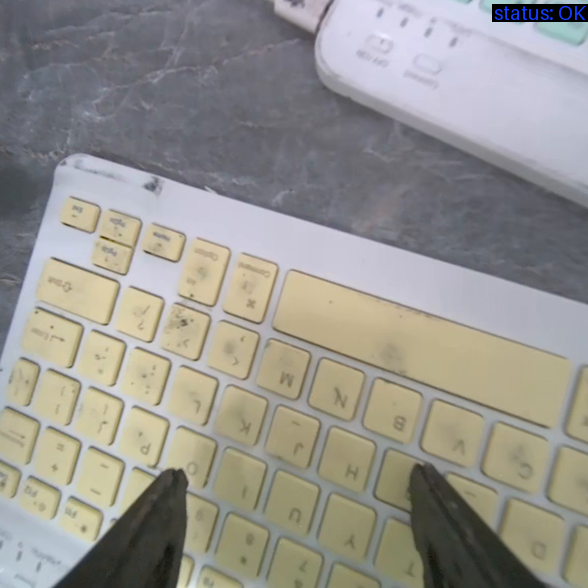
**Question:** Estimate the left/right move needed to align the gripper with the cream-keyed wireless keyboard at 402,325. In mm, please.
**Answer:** Probably 29 mm to the right.

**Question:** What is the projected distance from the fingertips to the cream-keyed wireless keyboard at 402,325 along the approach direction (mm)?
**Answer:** Approx. 23 mm.

